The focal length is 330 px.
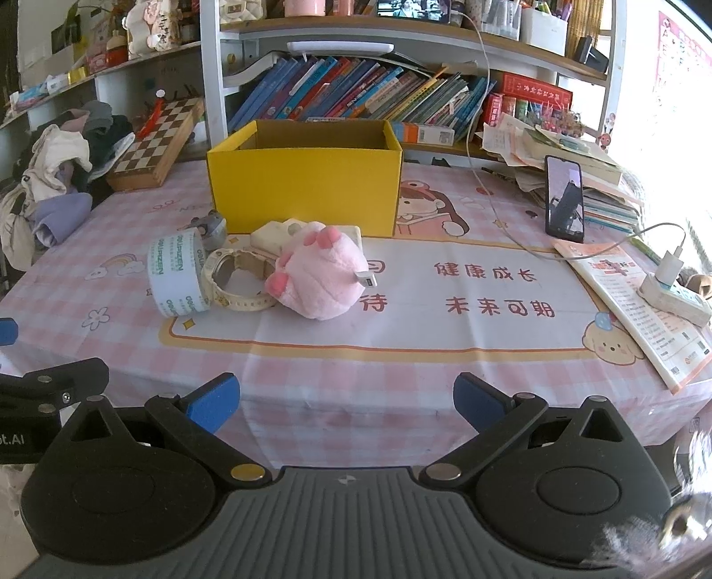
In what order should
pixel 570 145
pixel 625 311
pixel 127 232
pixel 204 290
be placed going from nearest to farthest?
pixel 204 290
pixel 625 311
pixel 127 232
pixel 570 145

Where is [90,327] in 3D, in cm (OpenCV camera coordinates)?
(-28.0, 3.4, 28.8)

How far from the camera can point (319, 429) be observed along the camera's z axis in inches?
10.09

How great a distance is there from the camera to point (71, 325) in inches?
11.35

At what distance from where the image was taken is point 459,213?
0.49 meters

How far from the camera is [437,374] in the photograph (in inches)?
10.41

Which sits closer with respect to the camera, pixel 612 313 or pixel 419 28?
pixel 612 313

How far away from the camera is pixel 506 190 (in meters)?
0.59

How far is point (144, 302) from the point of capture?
0.32 m

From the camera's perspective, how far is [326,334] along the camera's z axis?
0.30 m

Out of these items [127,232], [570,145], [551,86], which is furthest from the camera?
[551,86]

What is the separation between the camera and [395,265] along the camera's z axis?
380 millimetres

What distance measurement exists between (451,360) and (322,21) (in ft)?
2.23

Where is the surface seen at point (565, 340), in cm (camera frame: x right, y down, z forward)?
(23.3, 4.6, 29.2)

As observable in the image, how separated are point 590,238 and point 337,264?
48.6 cm

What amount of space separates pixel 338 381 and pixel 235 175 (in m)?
0.27

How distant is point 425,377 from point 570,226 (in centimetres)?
40.1

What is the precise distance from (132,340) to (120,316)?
0.156ft

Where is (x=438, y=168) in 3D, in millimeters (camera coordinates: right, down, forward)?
(204, -274, 657)

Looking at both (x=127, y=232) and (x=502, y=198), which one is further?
(x=502, y=198)

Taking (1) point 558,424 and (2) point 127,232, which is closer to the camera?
(1) point 558,424

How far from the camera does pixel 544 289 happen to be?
354 millimetres

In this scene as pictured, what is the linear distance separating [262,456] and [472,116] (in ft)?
2.63
